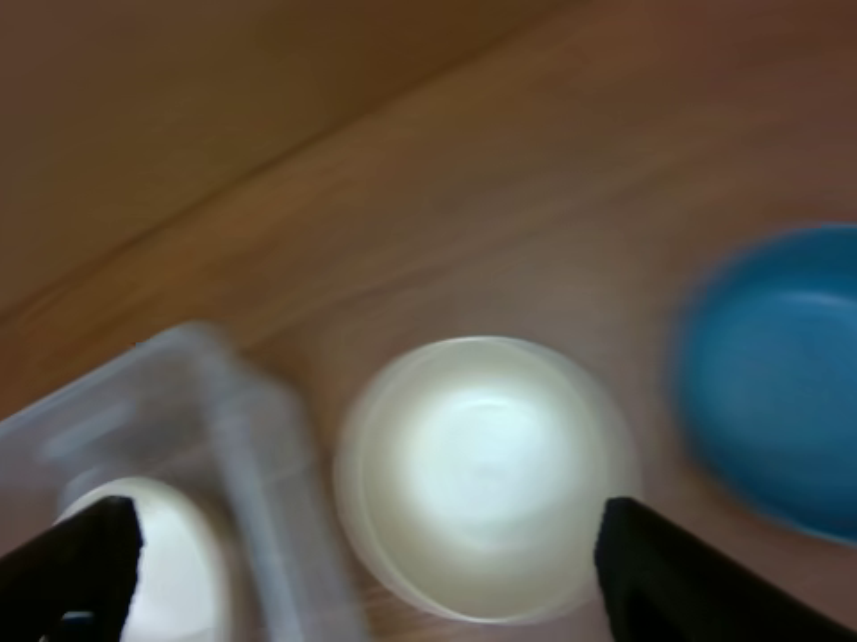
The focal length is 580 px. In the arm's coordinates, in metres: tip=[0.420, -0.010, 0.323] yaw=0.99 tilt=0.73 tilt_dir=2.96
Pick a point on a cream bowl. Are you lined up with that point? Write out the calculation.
Cream bowl: pixel (484, 457)
Going straight down, the gripper lands at: (518, 475)
Offset right in the picture ≈ -0.023 m
Offset up in the picture ≈ 0.013 m
Picture right, in the arm's axes = (cos(yaw), sin(yaw)) = (cos(0.99), sin(0.99)) = (0.549, 0.836)
Picture up, in the arm's axes = (-sin(yaw), cos(yaw)) = (-0.836, 0.549)
Move = offset right × picture right + offset up × picture up = -0.023 × (0.549, 0.836) + 0.013 × (-0.836, 0.549) = (-0.023, -0.012) m
Goal = tip + move = (0.420, -0.010) + (-0.023, -0.012) = (0.397, -0.022) m
Distance to move = √((-0.023)² + (-0.012)²) = 0.026 m
Lined up (within 0.02 m)? 0.026 ≥ 0.02, so no
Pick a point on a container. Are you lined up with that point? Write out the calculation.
Container: pixel (175, 416)
Going straight down, the gripper lands at: (518, 475)
Offset right in the picture ≈ -0.261 m
Offset up in the picture ≈ 0.042 m
Picture right, in the arm's axes = (cos(yaw), sin(yaw)) = (cos(0.99), sin(0.99)) = (0.549, 0.836)
Picture up, in the arm's axes = (-sin(yaw), cos(yaw)) = (-0.836, 0.549)
Move = offset right × picture right + offset up × picture up = -0.261 × (0.549, 0.836) + 0.042 × (-0.836, 0.549) = (-0.178, -0.195) m
Goal = tip + move = (0.420, -0.010) + (-0.178, -0.195) = (0.242, -0.205) m
Distance to move = √((-0.178)² + (-0.195)²) = 0.264 m
Lined up (within 0.02 m)? 0.264 ≥ 0.02, so no
